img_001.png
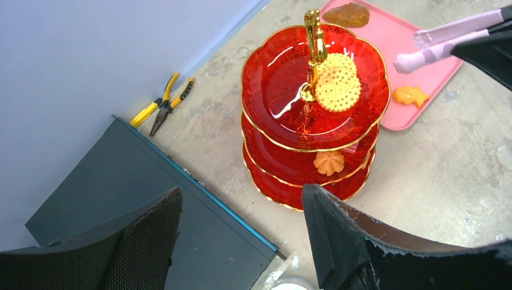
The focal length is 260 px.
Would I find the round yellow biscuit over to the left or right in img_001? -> Right
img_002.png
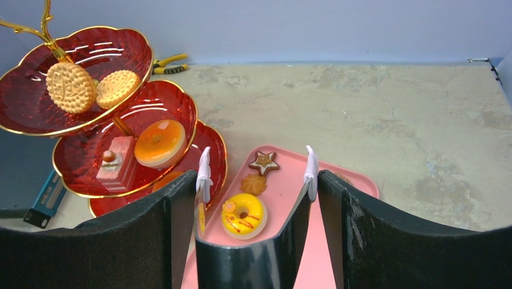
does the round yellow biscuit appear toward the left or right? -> Left
